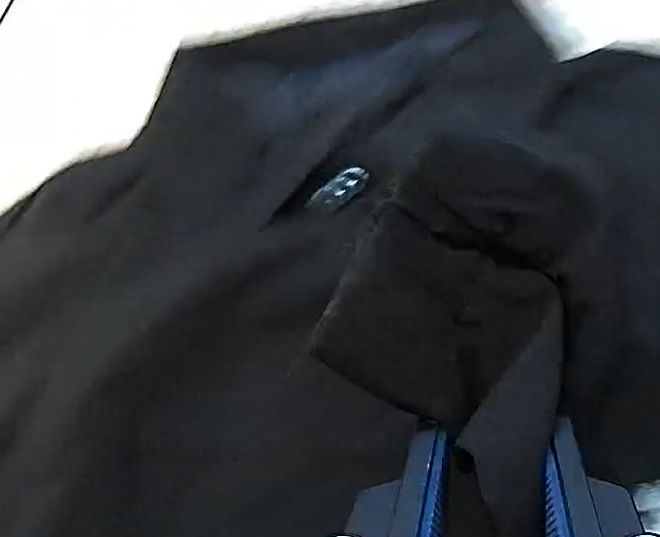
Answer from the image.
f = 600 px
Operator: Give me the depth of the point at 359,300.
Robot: The depth is 12.6 centimeters.
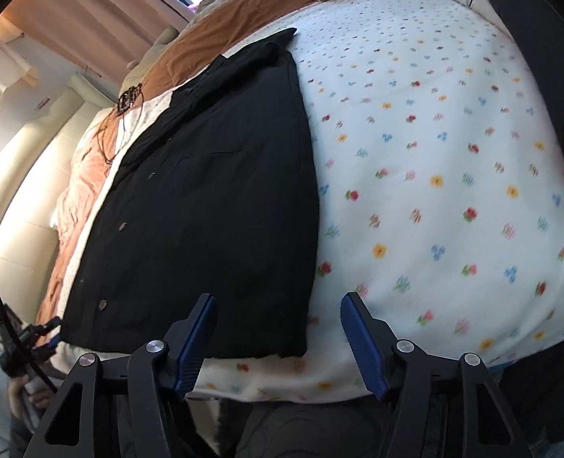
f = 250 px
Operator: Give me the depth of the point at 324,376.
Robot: The depth is 10.4 centimeters.
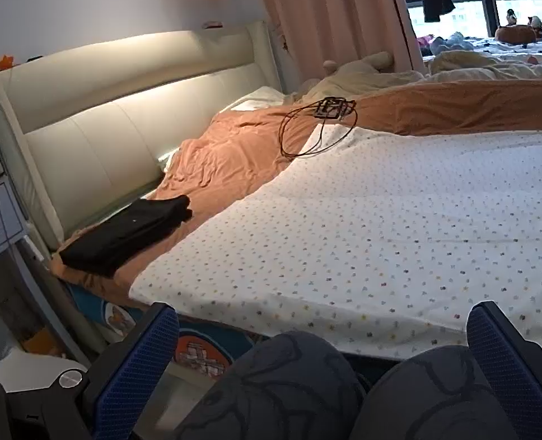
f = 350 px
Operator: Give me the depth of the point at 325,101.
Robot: The depth is 131.2 centimeters.
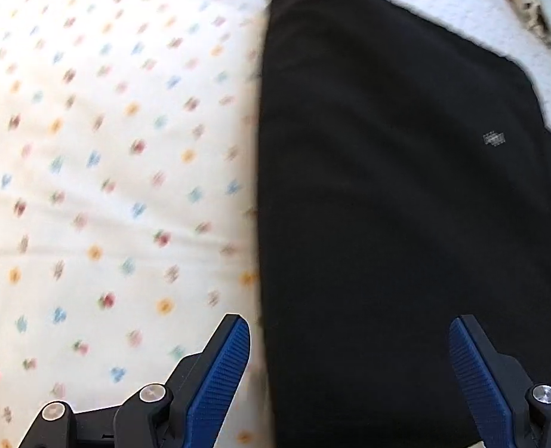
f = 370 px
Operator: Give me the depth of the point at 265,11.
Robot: The depth is 28.1 centimeters.
